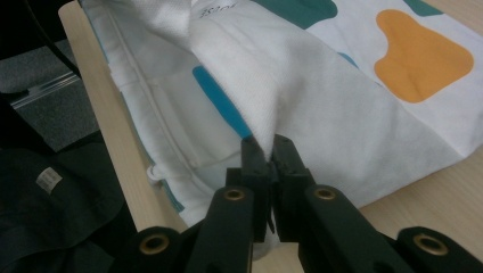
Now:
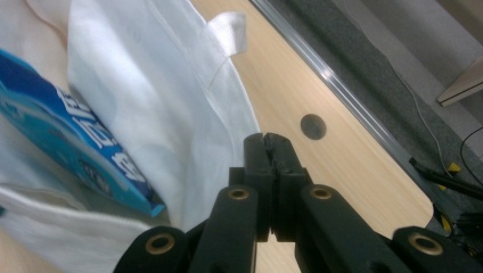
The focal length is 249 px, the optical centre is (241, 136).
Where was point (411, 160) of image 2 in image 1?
out of view
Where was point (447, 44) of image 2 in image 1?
out of view
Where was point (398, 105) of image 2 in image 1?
out of view
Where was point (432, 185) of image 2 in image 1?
out of view
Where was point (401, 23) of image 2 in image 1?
out of view
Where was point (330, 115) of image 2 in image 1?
out of view
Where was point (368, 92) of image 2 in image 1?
out of view
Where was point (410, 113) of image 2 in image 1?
out of view
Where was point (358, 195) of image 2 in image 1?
out of view
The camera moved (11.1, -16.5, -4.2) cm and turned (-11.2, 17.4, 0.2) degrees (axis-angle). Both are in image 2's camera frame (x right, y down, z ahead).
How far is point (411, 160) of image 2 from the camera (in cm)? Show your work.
Same point in image 1: out of view, so can't triangulate
Estimated depth ≈ 125.5 cm
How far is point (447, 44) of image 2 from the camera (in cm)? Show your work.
Same point in image 1: out of view, so can't triangulate
Estimated depth ≈ 162.4 cm
